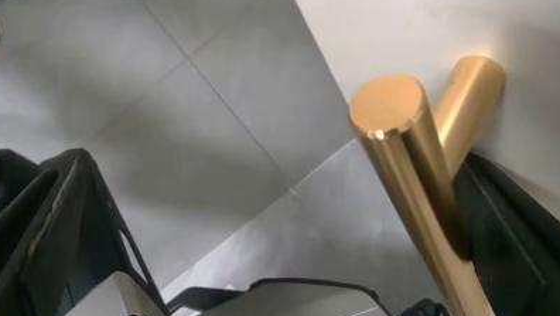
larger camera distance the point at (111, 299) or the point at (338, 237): the point at (338, 237)
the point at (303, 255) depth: 107.9 centimeters
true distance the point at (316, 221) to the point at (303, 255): 8.4 centimeters
